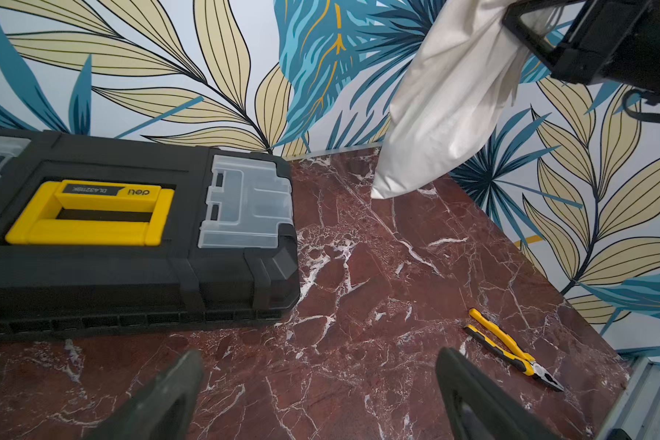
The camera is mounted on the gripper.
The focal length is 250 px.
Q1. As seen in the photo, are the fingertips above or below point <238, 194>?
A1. In the photo, the fingertips are below point <238, 194>.

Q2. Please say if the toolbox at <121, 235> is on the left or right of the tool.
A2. Left, I think.

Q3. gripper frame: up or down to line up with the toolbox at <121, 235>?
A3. Go down.

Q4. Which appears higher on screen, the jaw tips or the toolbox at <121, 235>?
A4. The toolbox at <121, 235> is higher in the shot.

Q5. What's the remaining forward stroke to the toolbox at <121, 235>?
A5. 5.6 in in the pointing direction.

